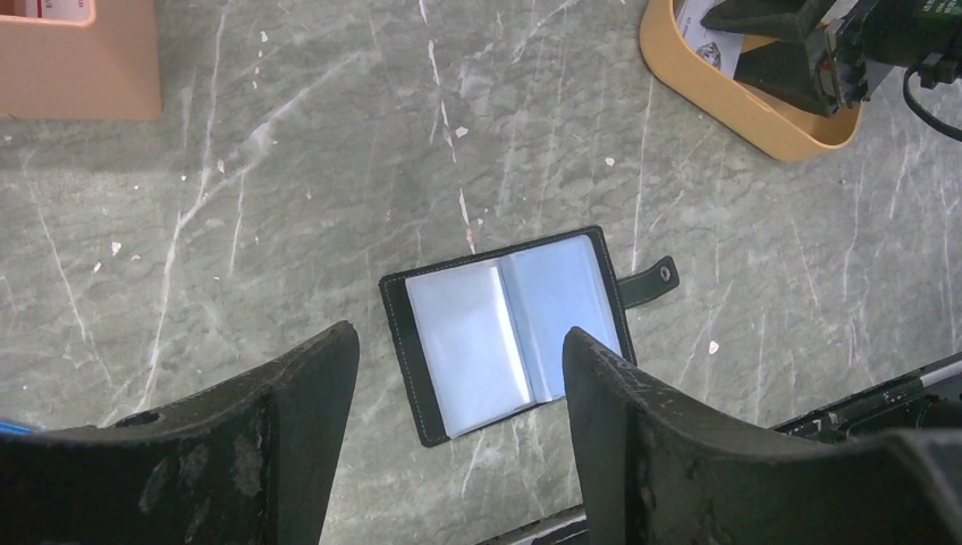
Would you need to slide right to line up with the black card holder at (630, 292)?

yes

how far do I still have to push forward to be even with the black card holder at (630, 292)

5.1 in

